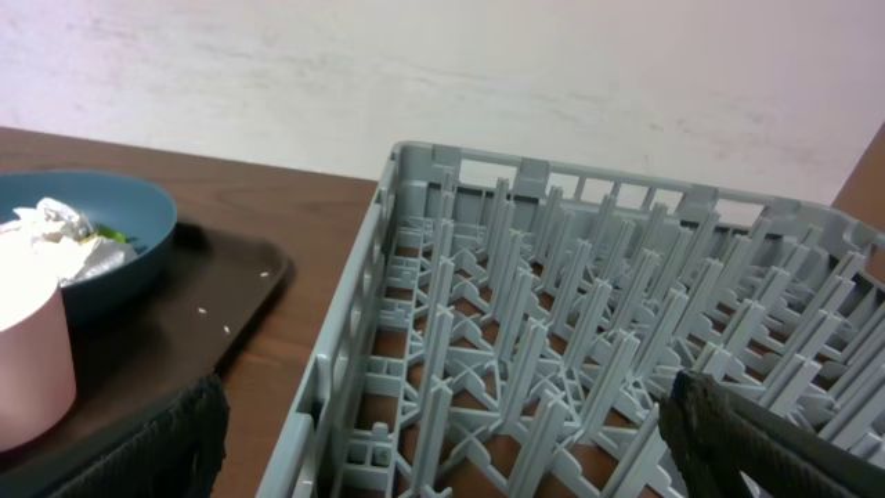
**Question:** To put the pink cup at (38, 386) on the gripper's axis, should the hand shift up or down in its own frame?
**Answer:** Down

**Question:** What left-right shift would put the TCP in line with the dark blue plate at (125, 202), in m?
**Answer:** 0.291 m to the left

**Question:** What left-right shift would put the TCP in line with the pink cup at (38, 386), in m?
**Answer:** 0.210 m to the left

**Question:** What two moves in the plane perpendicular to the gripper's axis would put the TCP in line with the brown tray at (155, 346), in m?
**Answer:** 0.199 m to the left / 0.122 m down

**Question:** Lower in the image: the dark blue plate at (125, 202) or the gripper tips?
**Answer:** The gripper tips

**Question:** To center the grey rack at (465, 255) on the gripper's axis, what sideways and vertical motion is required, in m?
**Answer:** 0.024 m to the right / 0.119 m down

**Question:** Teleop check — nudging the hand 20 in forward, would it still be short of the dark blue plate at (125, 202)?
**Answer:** Nope

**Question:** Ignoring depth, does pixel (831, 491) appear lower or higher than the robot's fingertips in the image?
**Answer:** Lower

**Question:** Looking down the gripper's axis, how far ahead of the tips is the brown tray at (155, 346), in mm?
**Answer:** Around 182 mm

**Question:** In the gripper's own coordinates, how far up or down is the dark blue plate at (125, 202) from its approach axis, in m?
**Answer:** 0.062 m down

